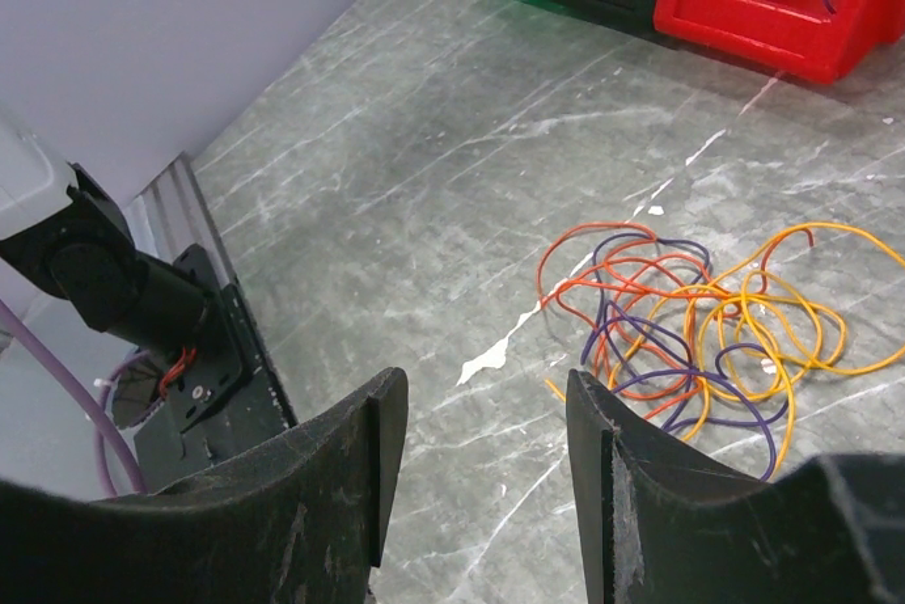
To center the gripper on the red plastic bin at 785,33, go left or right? right
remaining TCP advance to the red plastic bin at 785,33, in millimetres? 217 mm
